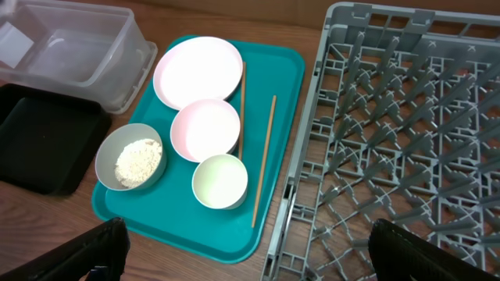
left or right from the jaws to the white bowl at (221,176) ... Left
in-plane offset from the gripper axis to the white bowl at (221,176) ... Left: 0.038 m / down: 0.122 m
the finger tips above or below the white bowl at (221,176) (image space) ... Below
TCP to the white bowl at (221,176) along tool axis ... 0.228 m
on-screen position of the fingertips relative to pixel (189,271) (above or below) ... Above
